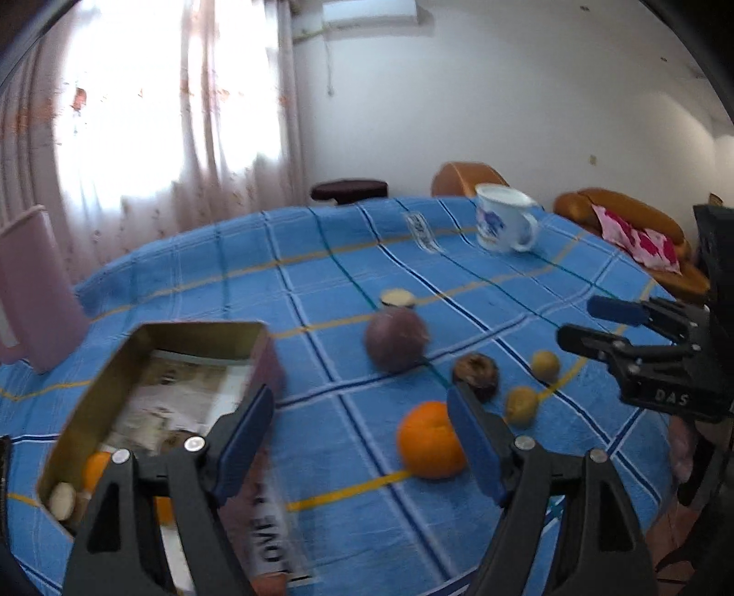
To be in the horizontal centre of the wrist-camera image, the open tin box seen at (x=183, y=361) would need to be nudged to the right.
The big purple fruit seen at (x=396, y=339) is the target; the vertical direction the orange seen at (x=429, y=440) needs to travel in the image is up.
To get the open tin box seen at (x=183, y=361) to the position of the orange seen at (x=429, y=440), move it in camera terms 20.2 cm to the right, 2.2 cm down and 8.8 cm back.
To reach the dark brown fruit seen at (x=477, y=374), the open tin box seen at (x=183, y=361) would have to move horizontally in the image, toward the right.
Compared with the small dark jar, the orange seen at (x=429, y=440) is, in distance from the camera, closer.
